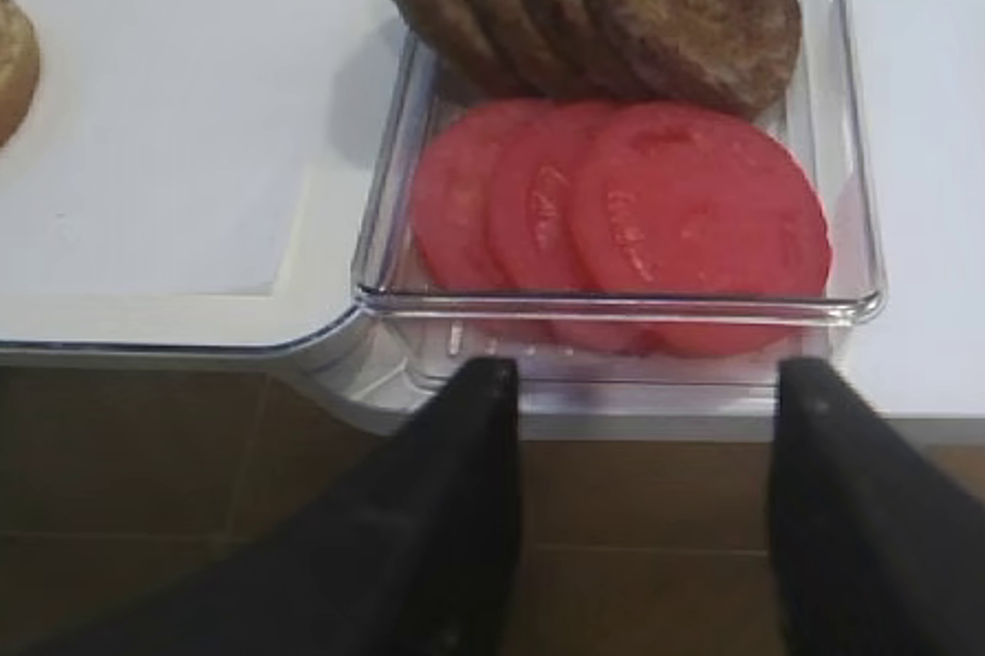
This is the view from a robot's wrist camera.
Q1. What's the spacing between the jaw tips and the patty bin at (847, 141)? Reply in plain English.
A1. The patty bin at (847, 141) is 9.9 inches away.

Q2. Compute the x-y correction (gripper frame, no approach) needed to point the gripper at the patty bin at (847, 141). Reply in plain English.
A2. Shift 2.7 inches to the right and 1.6 inches down.

